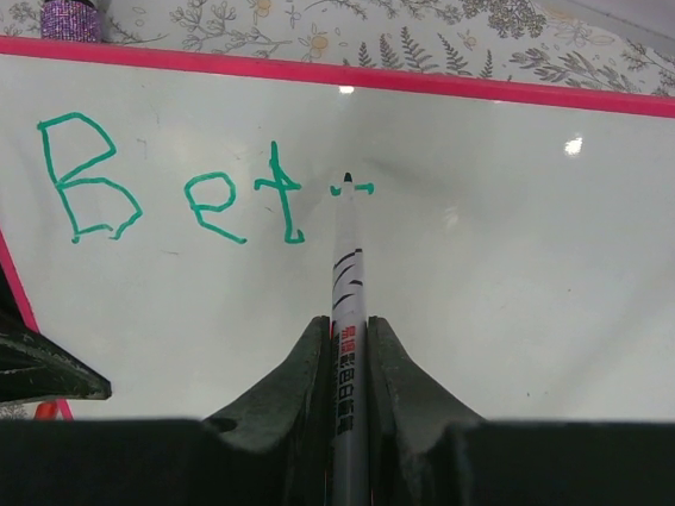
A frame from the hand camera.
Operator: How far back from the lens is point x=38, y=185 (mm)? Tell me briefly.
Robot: 224 mm, roughly.
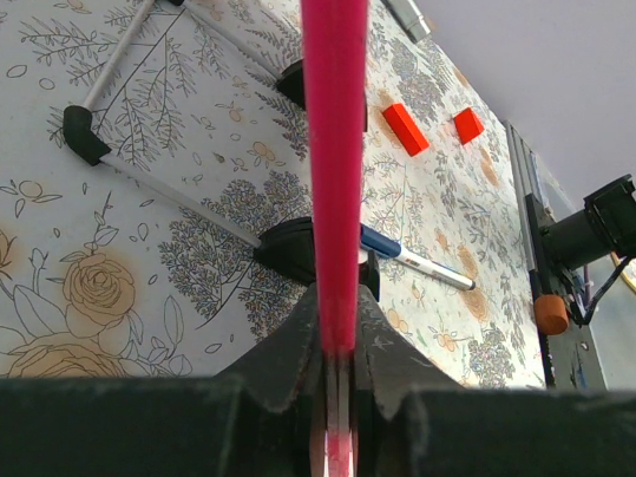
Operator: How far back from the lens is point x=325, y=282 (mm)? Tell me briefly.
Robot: 77 mm, roughly.
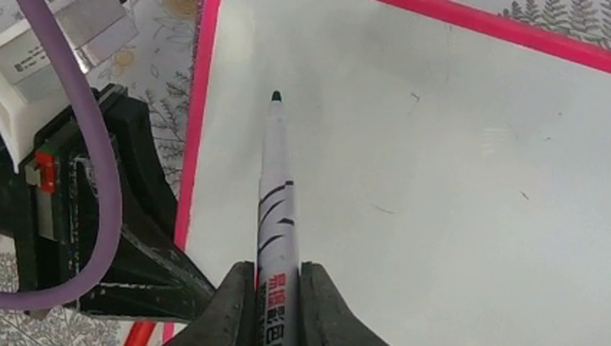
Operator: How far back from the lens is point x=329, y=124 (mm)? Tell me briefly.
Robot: 245 mm, roughly.
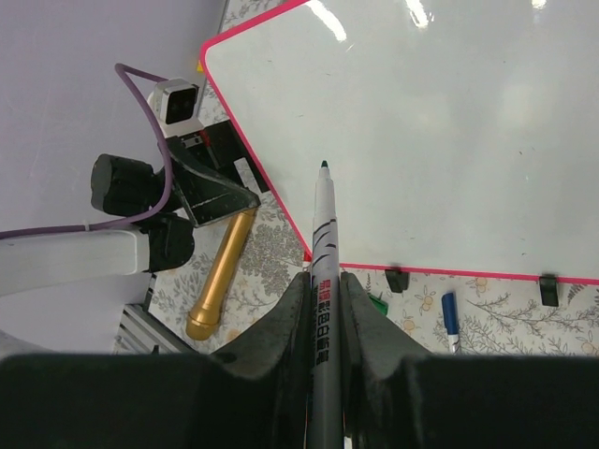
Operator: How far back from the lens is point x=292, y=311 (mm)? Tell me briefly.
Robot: 102 mm, roughly.
